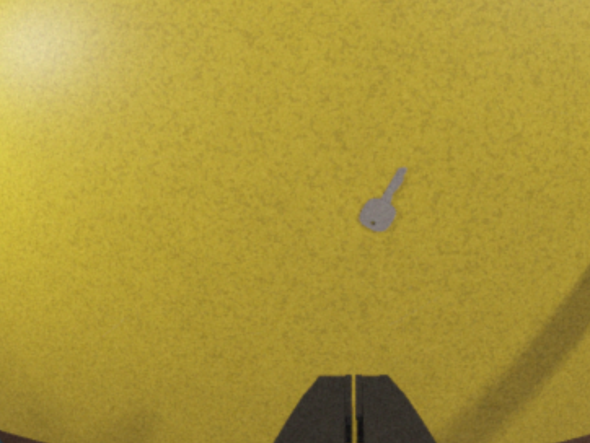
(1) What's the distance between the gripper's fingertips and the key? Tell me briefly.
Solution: That's about 222 mm.
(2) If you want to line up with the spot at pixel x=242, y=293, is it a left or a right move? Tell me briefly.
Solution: That's left.
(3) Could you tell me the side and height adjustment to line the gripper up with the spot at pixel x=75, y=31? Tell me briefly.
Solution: 234 mm left and 139 mm up should do it.
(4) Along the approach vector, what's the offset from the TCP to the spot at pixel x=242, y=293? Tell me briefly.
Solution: 227 mm.
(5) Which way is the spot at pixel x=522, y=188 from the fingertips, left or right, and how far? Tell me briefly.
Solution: Just about 143 mm right.
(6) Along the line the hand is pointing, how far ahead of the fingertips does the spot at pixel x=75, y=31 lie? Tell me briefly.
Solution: I'd say 223 mm.
